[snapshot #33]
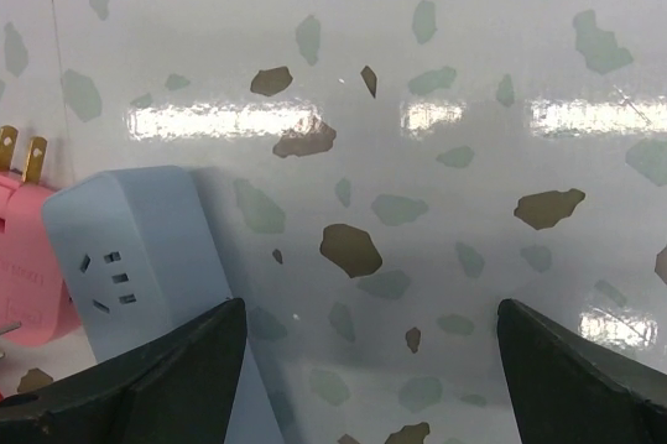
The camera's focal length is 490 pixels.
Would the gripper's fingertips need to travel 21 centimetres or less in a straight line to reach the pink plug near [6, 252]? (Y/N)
Y.
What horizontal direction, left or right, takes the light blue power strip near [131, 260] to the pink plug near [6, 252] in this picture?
left
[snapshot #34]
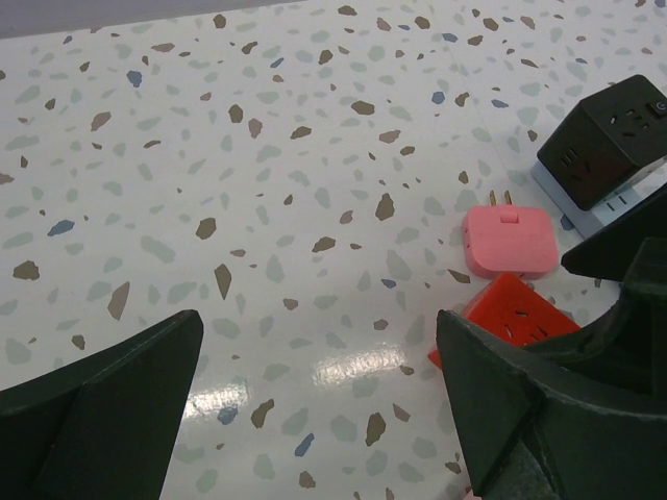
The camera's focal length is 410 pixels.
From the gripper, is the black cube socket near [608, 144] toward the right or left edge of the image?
right
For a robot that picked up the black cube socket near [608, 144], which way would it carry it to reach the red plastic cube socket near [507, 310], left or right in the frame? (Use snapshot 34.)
left
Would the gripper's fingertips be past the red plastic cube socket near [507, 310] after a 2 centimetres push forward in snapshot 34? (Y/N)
N.
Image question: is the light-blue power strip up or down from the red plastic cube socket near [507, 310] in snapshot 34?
up
